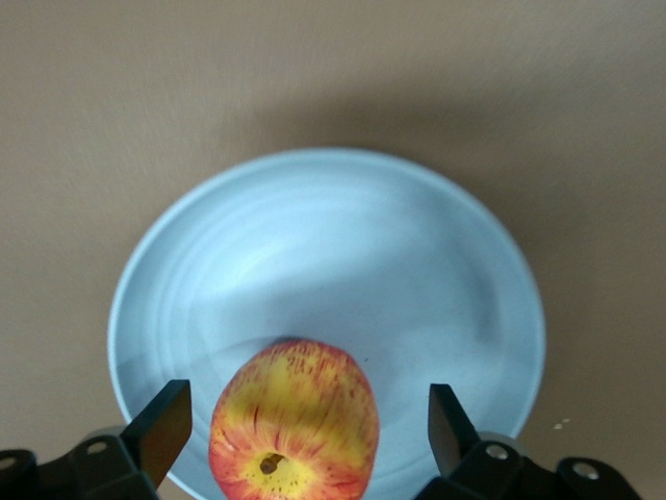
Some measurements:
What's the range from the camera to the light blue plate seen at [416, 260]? around 8 inches
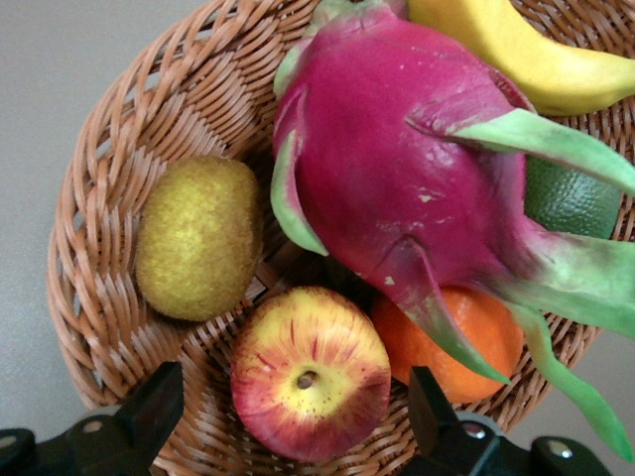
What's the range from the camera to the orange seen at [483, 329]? around 7 inches
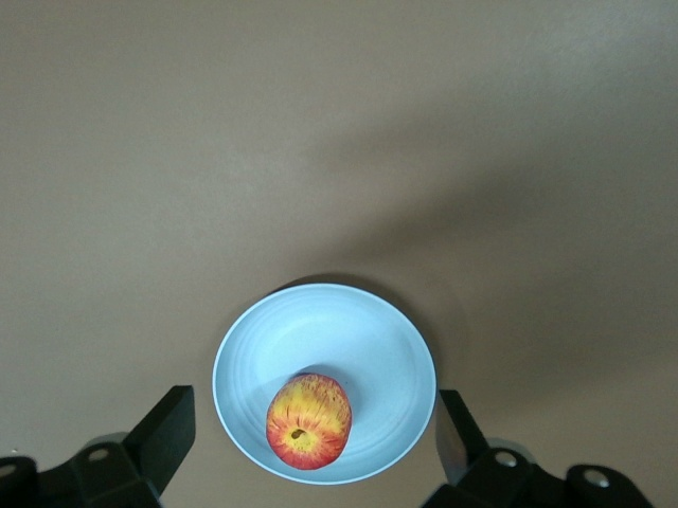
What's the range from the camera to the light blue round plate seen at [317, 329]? around 15 inches
